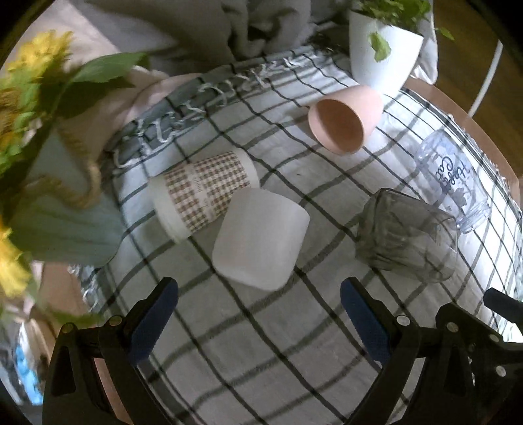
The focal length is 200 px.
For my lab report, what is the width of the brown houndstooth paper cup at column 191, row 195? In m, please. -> 0.054 metres
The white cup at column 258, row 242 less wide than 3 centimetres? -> no
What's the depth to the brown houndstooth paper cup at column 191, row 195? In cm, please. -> 15.9 centimetres
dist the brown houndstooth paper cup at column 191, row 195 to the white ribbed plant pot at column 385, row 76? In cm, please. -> 38.1 centimetres
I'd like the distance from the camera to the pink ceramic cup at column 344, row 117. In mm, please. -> 195 millimetres
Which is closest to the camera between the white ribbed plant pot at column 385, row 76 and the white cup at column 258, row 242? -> the white cup
